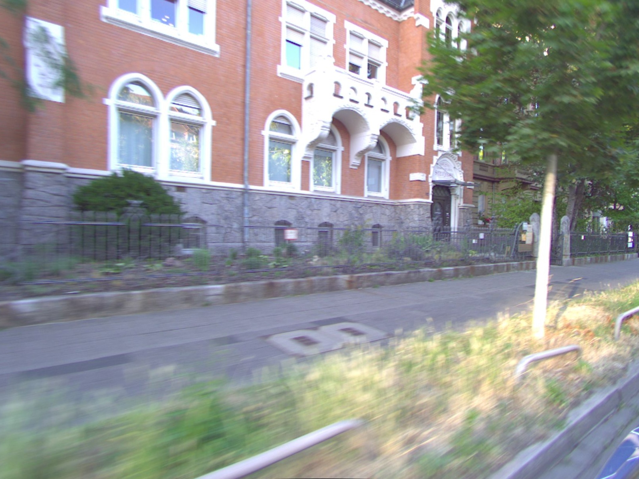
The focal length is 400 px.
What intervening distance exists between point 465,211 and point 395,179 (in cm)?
424

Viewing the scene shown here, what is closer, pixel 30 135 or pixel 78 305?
pixel 78 305

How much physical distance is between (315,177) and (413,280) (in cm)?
742

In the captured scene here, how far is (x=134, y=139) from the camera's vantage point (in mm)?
11642

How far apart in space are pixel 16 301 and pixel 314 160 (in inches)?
457

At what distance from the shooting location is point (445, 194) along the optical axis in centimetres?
1905

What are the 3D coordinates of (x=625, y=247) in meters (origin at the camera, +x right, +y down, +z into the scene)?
(16.51, 0.42, 21.11)

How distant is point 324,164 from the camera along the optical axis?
52.5 ft

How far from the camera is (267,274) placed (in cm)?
788

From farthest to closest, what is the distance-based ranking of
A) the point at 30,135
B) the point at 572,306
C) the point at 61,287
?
the point at 30,135 > the point at 572,306 > the point at 61,287

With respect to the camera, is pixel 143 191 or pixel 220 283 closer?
pixel 220 283

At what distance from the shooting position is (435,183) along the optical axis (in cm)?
1861

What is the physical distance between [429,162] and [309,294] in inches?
474

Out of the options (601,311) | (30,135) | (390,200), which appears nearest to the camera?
(601,311)

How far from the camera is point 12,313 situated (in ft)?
15.9

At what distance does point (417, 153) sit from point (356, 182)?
3110 millimetres

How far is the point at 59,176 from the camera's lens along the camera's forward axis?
9.52 m

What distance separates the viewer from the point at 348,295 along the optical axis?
750cm

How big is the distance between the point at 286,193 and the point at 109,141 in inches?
229

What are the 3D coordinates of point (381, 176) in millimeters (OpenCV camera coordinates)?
(2827, -2756, 18024)

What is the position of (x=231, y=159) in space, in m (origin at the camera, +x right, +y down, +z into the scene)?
(-2.88, -2.53, 12.97)

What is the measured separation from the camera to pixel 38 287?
18.7 feet
